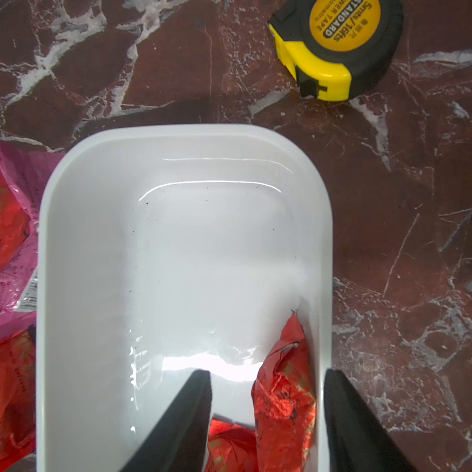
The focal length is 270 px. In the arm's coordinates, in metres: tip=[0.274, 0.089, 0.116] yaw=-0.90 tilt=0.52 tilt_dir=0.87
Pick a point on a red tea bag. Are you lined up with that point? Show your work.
Red tea bag: pixel (284, 397)
Where the gripper would land: (283, 312)
Offset right in the picture: about 0.003 m
Offset up in the picture: about -0.032 m
Picture right, in the arm's axes = (cos(yaw), sin(yaw)) = (cos(-0.90), sin(-0.90)) = (0.622, -0.783)
Picture up, in the arm's axes = (-sin(yaw), cos(yaw)) = (0.783, 0.622)
Move = offset right * picture right + offset up * picture up = 0.003 * (0.622, -0.783) + (-0.032) * (0.783, 0.622) = (-0.023, -0.022) m
Goal = tip + move = (0.274, 0.089) + (-0.023, -0.022) = (0.251, 0.067) m
Length of the move = sqrt((-0.023)^2 + (-0.022)^2) = 0.032 m
Lined up (within 0.02 m)? 0.032 >= 0.02, so no
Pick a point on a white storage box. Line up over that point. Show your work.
White storage box: pixel (187, 231)
Where the gripper would land: (283, 312)
Offset right in the picture: about -0.075 m
Offset up in the picture: about 0.056 m
Picture right, in the arm's axes = (cos(yaw), sin(yaw)) = (cos(-0.90), sin(-0.90)) = (0.622, -0.783)
Picture up, in the arm's axes = (-sin(yaw), cos(yaw)) = (0.783, 0.622)
Move = offset right * picture right + offset up * picture up = -0.075 * (0.622, -0.783) + 0.056 * (0.783, 0.622) = (-0.003, 0.094) m
Goal = tip + move = (0.274, 0.089) + (-0.003, 0.094) = (0.271, 0.183) m
Length of the move = sqrt((-0.003)^2 + 0.094^2) = 0.094 m
Already lined up (within 0.02 m)? 0.094 >= 0.02, so no
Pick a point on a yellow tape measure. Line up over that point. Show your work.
Yellow tape measure: pixel (336, 38)
Where the gripper would land: (283, 312)
Offset right in the picture: about 0.034 m
Offset up in the picture: about 0.163 m
Picture right, in the arm's axes = (cos(yaw), sin(yaw)) = (cos(-0.90), sin(-0.90)) = (0.622, -0.783)
Picture up, in the arm's axes = (-sin(yaw), cos(yaw)) = (0.783, 0.622)
Move = offset right * picture right + offset up * picture up = 0.034 * (0.622, -0.783) + 0.163 * (0.783, 0.622) = (0.149, 0.075) m
Goal = tip + move = (0.274, 0.089) + (0.149, 0.075) = (0.423, 0.164) m
Length of the move = sqrt(0.149^2 + 0.075^2) = 0.167 m
Already lined up (within 0.02 m)? 0.167 >= 0.02, so no
